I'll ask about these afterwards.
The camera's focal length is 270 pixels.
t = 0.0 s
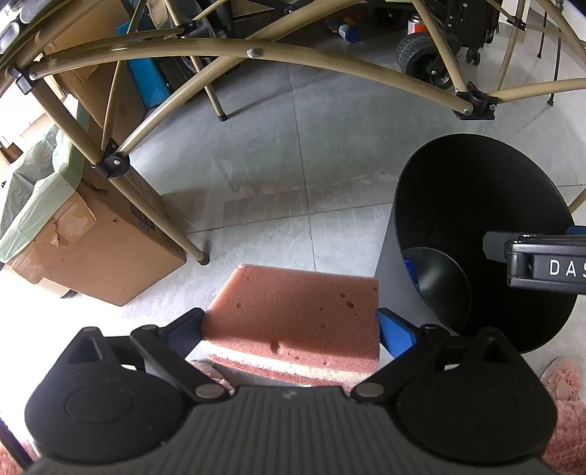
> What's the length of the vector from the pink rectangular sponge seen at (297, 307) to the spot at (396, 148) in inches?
21.5 inches
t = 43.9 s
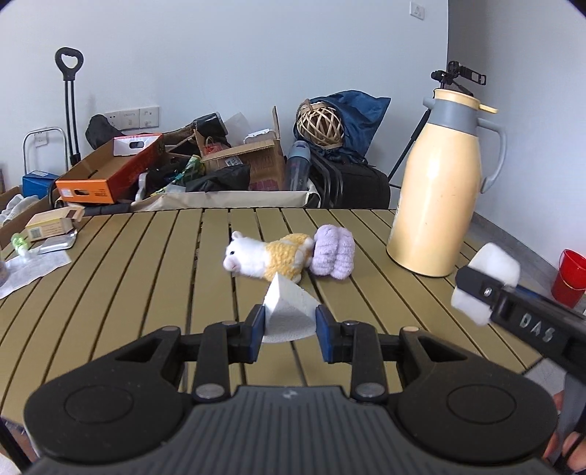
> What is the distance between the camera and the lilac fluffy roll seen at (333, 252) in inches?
14.7 inches
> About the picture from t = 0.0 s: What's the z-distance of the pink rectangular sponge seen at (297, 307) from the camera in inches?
5.9 inches
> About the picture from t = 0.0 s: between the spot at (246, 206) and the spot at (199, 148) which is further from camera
The spot at (199, 148)
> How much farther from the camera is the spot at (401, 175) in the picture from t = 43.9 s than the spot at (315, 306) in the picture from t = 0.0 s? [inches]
42.7 inches
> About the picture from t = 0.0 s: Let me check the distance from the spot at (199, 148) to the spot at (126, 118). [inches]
13.0 inches
